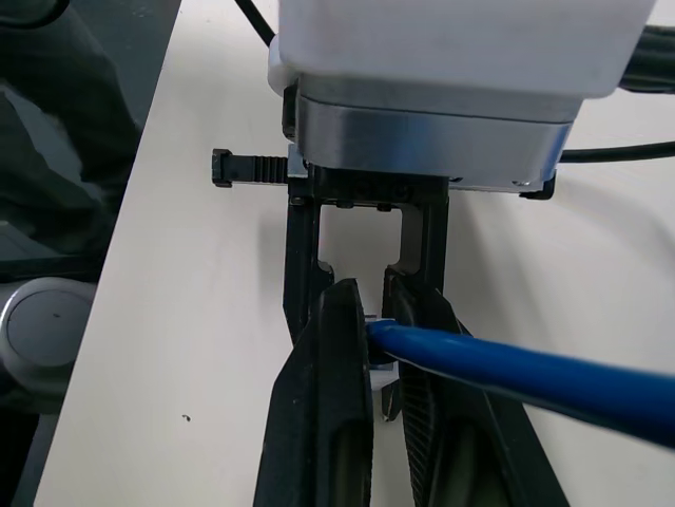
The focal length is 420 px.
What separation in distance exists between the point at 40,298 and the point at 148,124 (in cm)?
15.7

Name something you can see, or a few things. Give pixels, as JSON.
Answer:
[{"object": "blue cable", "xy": [528, 381]}]

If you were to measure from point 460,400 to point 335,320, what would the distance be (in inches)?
0.95

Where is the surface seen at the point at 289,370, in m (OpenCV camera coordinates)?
(-0.007, 0.019, 0.068)

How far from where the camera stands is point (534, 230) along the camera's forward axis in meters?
0.171

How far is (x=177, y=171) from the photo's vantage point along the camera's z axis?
194 millimetres

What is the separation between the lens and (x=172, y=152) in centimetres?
20.0

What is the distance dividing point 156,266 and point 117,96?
744 mm

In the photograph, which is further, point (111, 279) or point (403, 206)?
point (111, 279)

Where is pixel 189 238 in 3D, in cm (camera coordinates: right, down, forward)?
(-6.1, -0.6, 17.5)

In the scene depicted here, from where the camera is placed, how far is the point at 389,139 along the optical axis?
0.244 feet

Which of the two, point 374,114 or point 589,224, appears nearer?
point 374,114

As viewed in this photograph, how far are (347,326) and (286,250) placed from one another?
53mm

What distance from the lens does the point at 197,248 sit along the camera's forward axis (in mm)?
172

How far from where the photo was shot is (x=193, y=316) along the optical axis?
15.7cm

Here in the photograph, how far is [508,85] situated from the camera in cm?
6.1

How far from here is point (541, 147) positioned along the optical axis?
2.88 inches

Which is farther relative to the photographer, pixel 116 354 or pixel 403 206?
pixel 116 354
